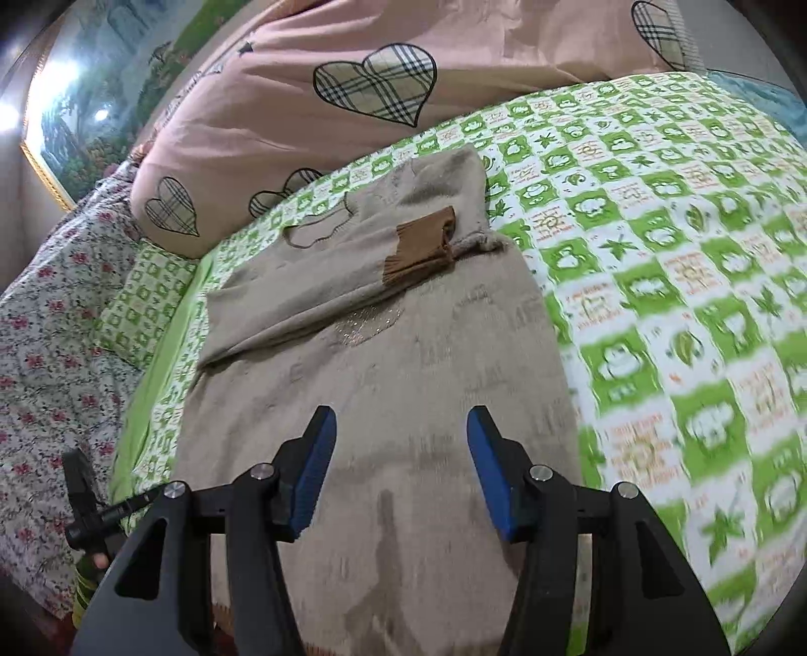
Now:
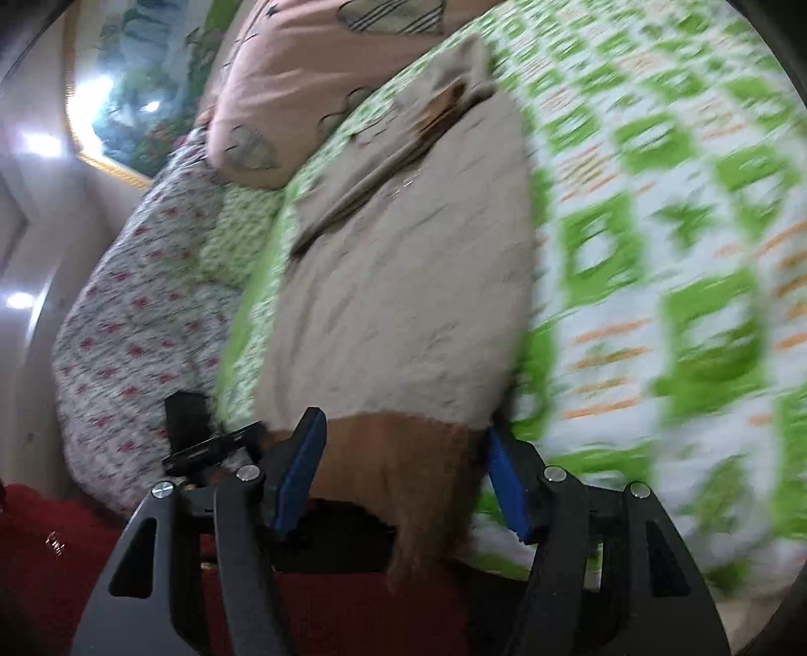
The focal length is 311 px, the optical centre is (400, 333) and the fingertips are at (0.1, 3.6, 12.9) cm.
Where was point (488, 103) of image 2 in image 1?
[484, 262]
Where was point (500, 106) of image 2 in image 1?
[501, 270]
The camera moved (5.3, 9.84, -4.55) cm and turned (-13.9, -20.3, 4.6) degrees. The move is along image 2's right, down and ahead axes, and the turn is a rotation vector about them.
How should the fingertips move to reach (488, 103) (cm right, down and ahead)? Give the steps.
Same point in image 1: (484, 262)
Lens distortion: too large to triangulate
Depth by eye ≈ 21.4 cm
Right of the camera ≈ 8.0 cm
Down from the camera ≈ -20.6 cm
Offset = (right, down, depth) - fingertips = (8.0, -20.6, 21.4) - (0.1, 3.6, 12.9) = (7.9, -24.2, 8.5) cm
Would the fingertips close on that exact spot? no
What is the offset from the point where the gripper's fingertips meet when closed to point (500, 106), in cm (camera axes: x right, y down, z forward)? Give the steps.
Same point in image 1: (501, 270)
Lens distortion: too large to triangulate
Depth by eye ≈ 19.8 cm
Right of the camera ≈ 8.4 cm
Down from the camera ≈ -19.0 cm
Offset = (right, down, depth) - fingertips = (8.4, -19.0, 19.8) - (0.1, 3.6, 12.9) = (8.3, -22.6, 6.9) cm
Would the fingertips close on that exact spot? no
